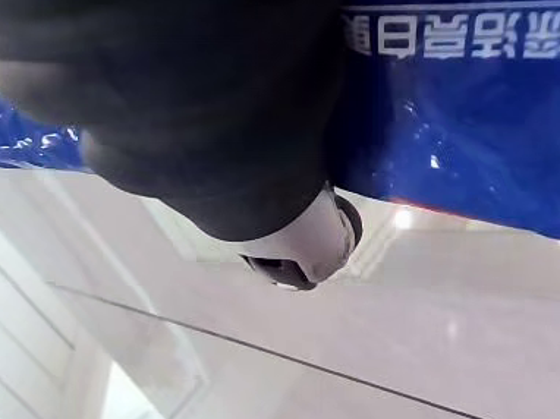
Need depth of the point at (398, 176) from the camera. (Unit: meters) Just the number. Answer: 0.077
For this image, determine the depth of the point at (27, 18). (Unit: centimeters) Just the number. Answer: 5.8
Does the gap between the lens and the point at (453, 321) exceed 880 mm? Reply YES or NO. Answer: NO
